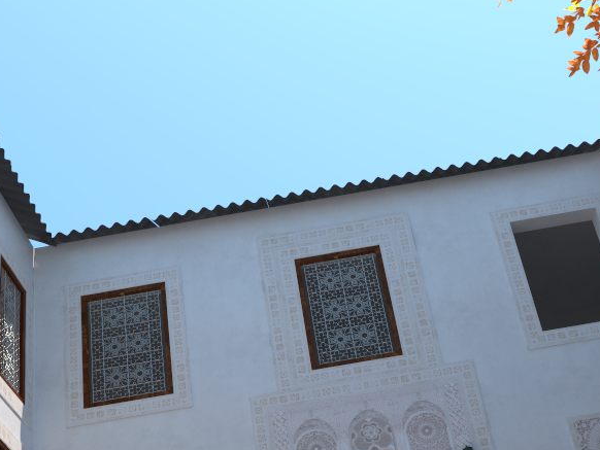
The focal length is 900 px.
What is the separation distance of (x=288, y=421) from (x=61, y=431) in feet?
5.23

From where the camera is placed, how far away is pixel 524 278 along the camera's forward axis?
655cm

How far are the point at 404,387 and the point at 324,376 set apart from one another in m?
0.57

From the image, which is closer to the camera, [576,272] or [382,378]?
[382,378]

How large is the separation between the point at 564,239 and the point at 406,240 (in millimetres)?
1928

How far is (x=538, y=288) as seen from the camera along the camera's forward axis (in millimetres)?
8609

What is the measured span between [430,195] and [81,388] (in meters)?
3.00

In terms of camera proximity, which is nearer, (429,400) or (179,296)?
(429,400)

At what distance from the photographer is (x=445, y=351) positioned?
6.25m

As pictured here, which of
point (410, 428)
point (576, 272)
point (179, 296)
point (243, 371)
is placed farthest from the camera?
point (576, 272)

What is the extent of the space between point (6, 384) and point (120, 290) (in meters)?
1.27

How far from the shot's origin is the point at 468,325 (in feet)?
20.9

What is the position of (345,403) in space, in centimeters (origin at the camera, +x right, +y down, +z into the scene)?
(31, 120, 607)

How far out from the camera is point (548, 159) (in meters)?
7.40

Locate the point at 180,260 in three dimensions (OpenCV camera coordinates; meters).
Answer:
(-0.91, 0.27, 7.00)

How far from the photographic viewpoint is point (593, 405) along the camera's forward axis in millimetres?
5874

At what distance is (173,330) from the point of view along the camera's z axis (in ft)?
21.7

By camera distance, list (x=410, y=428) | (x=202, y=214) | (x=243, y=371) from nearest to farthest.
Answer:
1. (x=410, y=428)
2. (x=243, y=371)
3. (x=202, y=214)

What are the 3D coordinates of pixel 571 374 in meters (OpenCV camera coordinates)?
(1.85, 0.99, 6.04)

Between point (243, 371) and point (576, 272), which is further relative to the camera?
point (576, 272)

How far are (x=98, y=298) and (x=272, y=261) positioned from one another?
4.40ft

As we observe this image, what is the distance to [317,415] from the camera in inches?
238

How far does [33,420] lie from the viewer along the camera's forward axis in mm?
6253
